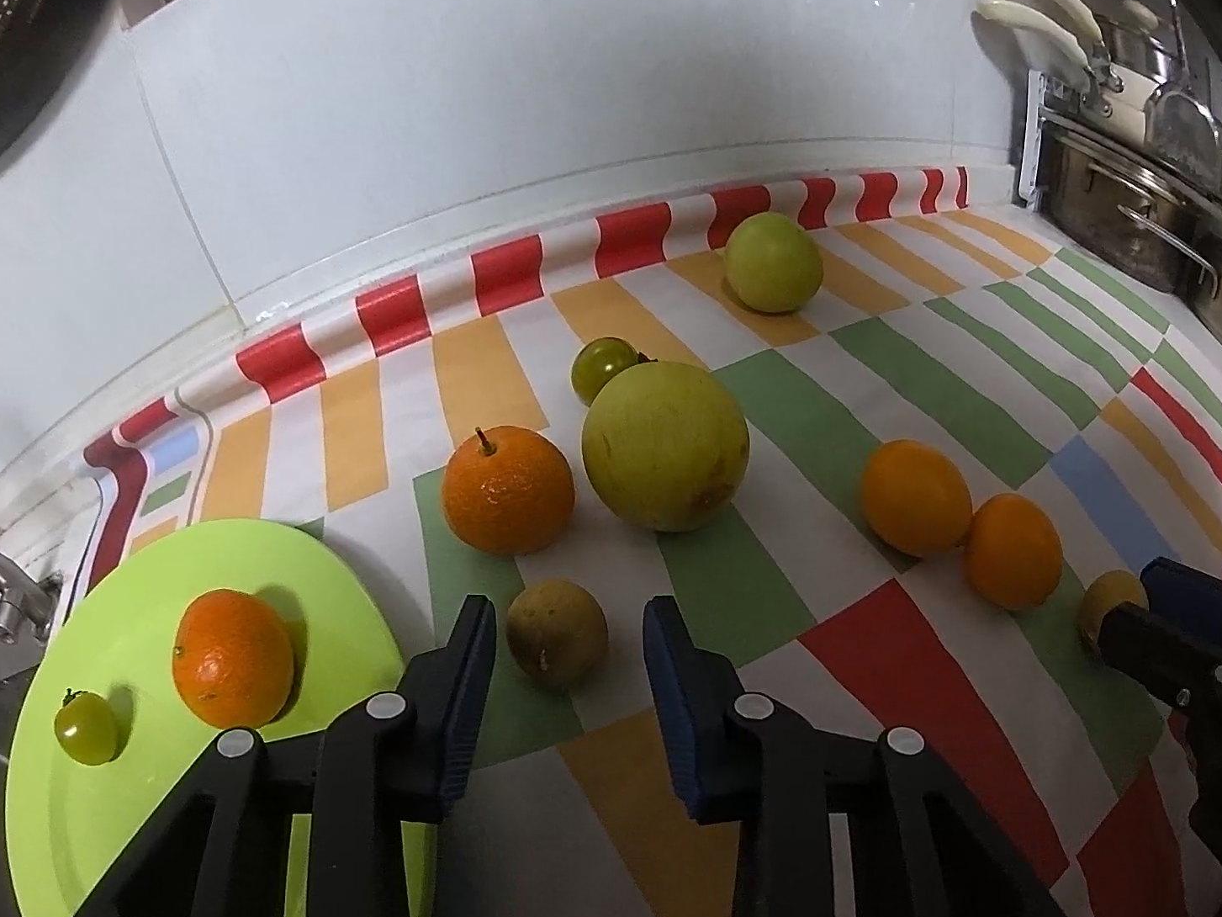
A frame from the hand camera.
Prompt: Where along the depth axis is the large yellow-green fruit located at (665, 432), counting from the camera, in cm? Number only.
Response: 13.2

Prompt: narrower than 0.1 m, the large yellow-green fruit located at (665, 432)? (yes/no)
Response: yes

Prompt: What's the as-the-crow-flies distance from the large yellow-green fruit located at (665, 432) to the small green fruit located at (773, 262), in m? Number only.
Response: 0.134

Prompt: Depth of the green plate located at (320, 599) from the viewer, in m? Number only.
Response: 0.141

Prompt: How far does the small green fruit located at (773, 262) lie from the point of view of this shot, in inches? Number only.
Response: 8.2

